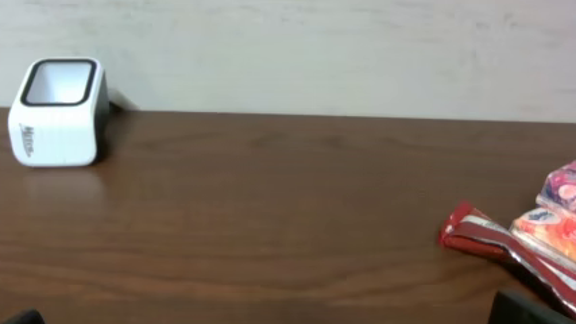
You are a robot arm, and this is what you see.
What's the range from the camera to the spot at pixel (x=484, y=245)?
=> 36.2 cm.
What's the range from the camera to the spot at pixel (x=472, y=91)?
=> 61.1 cm.
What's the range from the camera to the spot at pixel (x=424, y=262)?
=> 36.7 cm.
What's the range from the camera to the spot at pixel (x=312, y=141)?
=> 55.2 cm.
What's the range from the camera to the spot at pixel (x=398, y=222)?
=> 41.4 cm.
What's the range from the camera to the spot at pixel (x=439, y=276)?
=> 35.3 cm.
